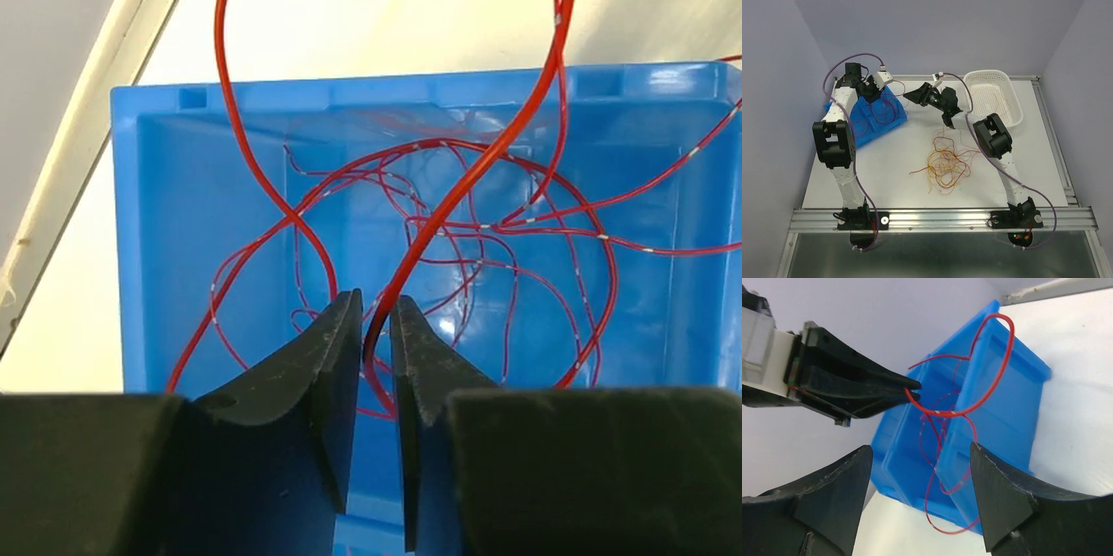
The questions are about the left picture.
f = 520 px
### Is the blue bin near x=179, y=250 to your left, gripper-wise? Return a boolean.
True

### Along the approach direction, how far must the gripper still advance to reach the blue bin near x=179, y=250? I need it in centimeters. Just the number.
5.4

